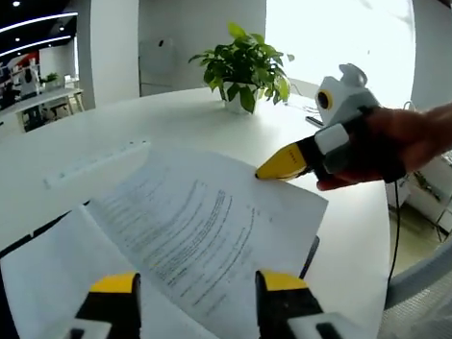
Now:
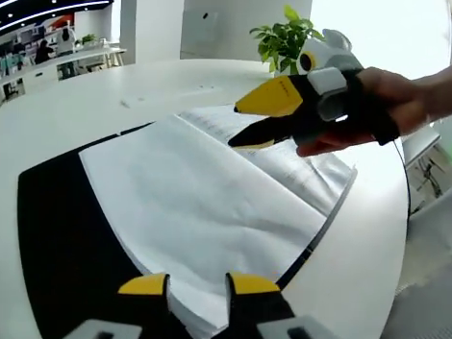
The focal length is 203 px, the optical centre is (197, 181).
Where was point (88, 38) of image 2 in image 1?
[52, 77]
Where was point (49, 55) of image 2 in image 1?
[15, 97]
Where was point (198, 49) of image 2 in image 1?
[157, 79]
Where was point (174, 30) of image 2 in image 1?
[131, 63]
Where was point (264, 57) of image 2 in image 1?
[212, 85]
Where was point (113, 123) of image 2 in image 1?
[30, 216]
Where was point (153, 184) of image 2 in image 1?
[51, 311]
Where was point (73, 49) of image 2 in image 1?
[37, 90]
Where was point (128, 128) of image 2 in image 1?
[40, 224]
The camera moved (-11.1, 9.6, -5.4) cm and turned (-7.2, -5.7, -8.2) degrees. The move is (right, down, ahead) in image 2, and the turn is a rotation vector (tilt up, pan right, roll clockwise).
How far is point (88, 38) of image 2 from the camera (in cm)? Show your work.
Match in image 1: (52, 77)
Lens distortion: too large to triangulate
Estimated depth ≈ 349.8 cm
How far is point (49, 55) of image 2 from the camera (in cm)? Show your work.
Match in image 1: (15, 97)
Lens distortion: too large to triangulate
Estimated depth ≈ 275.0 cm
